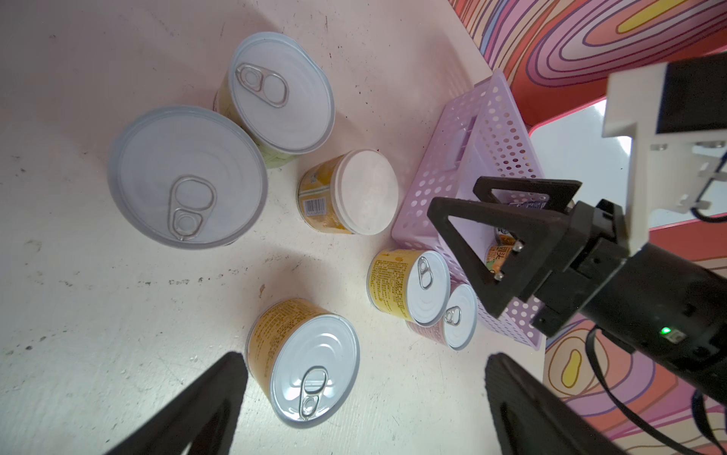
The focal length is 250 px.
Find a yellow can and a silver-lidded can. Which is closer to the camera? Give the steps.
Yellow can: at (407, 280), depth ≈ 25.0 cm
Silver-lidded can: at (301, 346), depth ≈ 18.1 cm
Comparison: 18.1 < 25.0
Closer: silver-lidded can
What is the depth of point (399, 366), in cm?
32.6
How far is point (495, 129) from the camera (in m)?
0.408
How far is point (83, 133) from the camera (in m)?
0.156
